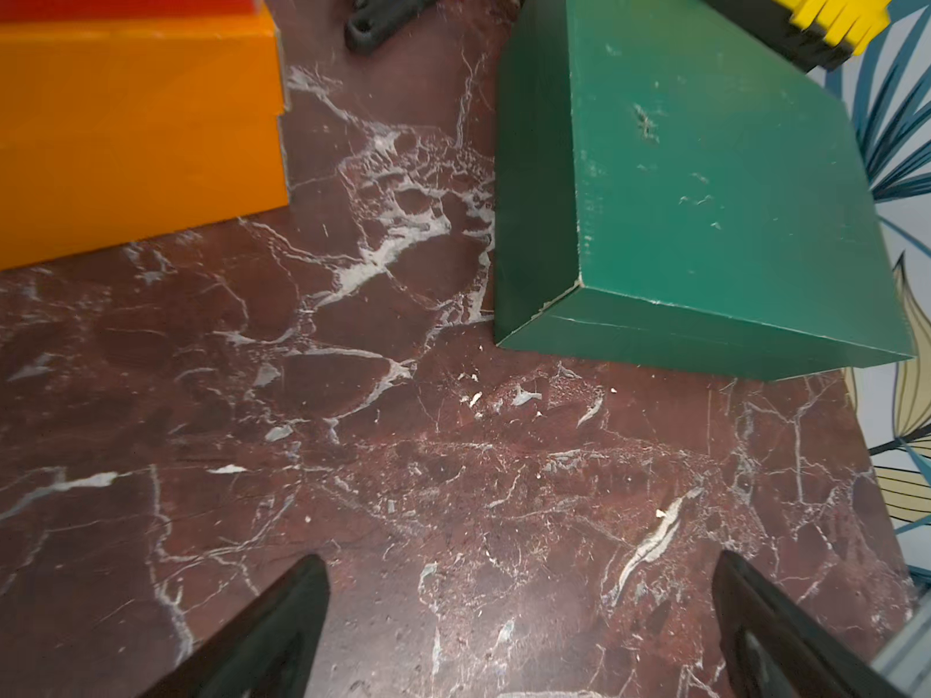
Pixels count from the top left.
- Where does the orange box @ (75, 195) sit laterally compared with the fingertips?
a) left 19.1 cm
b) right 19.1 cm
- a
- Tell me the distance from the viewpoint to the orange box @ (75, 195).
a) 75.5 cm
b) 27.8 cm
c) 16.8 cm
d) 45.8 cm
- c
- Compute the lateral displacement of the green shoebox @ (692, 245) from the center of the fingertips.
a) right 10.2 cm
b) left 10.2 cm
- a
- Tell me the distance between the camera and the green shoebox @ (692, 245).
a) 23.0 cm
b) 10.7 cm
c) 2.3 cm
d) 5.0 cm
- a
- What up/down adjustment of the end effector, in its own frame, centers it on the green shoebox @ (692, 245)?
a) up 3.4 cm
b) down 3.4 cm
- a
- Up or down in the image to point at the orange box @ (75, 195)?
a) down
b) up
- b
